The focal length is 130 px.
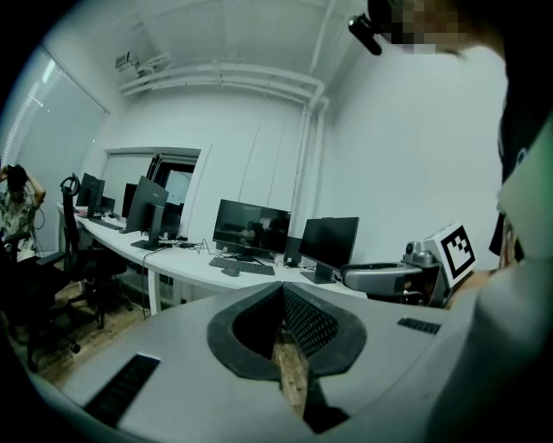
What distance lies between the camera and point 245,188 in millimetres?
1319

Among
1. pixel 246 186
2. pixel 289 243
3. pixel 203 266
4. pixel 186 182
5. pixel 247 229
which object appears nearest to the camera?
pixel 203 266

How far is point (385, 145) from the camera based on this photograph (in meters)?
0.716

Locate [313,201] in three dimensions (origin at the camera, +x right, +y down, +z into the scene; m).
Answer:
(0.353, -0.199, 1.326)

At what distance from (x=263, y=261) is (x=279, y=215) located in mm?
424

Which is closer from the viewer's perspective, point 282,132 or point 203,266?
point 203,266

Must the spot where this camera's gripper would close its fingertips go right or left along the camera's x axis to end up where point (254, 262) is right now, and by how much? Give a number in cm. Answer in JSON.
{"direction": "left", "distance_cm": 21.0}

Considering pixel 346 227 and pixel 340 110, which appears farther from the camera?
pixel 340 110

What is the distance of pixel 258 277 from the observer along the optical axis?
0.722 meters

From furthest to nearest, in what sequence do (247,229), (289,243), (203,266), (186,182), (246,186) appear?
1. (186,182)
2. (246,186)
3. (289,243)
4. (247,229)
5. (203,266)

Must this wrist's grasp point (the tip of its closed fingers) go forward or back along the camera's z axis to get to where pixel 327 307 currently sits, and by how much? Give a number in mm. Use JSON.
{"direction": "back", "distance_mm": 51}

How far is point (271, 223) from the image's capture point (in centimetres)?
108.2

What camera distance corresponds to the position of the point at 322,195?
4.603ft

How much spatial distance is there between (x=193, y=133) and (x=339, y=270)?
6.736 ft

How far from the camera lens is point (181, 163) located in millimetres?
1414

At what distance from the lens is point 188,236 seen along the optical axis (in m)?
1.185

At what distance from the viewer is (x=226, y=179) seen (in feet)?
4.253

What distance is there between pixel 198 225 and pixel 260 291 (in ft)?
4.573

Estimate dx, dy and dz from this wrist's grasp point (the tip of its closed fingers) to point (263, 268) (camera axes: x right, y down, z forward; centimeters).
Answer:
(-11.9, 27.9, 74.8)

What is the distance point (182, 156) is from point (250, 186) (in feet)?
3.585

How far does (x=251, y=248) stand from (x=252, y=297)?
1019 millimetres

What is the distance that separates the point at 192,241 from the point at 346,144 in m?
1.932

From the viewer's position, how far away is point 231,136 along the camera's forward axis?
4.386 ft

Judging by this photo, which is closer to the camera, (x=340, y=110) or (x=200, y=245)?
(x=200, y=245)

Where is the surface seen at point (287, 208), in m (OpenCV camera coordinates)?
(0.084, -0.119, 1.362)

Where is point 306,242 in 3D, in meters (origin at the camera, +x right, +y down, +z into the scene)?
(0.226, 0.189, 1.070)

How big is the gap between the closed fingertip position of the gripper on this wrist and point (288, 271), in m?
0.909
